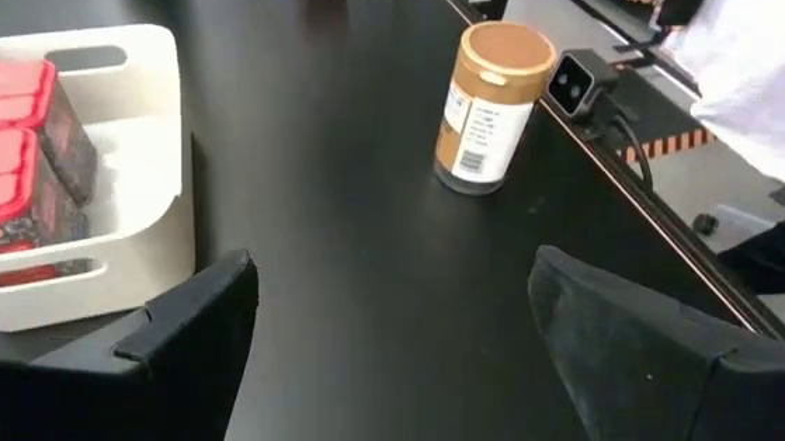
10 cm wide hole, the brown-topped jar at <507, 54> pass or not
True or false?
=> true
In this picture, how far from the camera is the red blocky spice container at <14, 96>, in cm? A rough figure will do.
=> approx. 27 cm
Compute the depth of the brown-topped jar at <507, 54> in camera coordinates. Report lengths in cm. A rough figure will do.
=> approx. 27 cm
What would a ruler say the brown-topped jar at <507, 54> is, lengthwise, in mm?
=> approx. 121 mm
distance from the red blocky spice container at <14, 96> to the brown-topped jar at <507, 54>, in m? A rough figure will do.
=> approx. 0.30 m
